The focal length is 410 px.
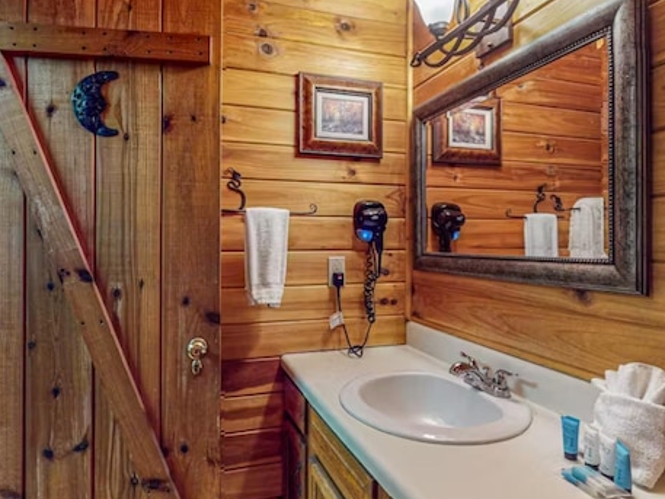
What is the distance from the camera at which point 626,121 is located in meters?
0.92

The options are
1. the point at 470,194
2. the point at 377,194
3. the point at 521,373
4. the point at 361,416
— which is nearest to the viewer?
the point at 361,416

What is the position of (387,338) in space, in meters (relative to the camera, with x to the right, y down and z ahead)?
(0.22, 0.36, 1.68)

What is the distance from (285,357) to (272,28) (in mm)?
1220

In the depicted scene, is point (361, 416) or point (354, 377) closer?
point (361, 416)

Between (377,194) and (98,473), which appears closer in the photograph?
(98,473)

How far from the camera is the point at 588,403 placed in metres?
0.99

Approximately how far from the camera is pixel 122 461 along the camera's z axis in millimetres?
1078

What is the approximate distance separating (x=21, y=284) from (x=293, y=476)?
106cm

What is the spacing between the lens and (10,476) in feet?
3.28

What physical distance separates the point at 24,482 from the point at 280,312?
89cm

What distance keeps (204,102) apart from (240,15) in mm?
548

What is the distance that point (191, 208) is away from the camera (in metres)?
1.12

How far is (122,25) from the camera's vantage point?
1078mm

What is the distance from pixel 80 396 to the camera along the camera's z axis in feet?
3.43

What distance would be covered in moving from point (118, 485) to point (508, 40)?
1676 mm

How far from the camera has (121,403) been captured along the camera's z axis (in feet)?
3.48

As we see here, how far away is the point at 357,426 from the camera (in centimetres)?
93

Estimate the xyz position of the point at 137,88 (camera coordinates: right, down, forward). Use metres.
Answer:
(-0.54, -0.44, 1.09)

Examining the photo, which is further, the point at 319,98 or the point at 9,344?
the point at 319,98

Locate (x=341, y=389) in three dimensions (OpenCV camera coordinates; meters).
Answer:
(0.02, 0.41, 1.19)

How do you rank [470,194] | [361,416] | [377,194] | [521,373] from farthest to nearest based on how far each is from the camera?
[377,194] → [470,194] → [521,373] → [361,416]

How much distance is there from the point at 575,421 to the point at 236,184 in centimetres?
118
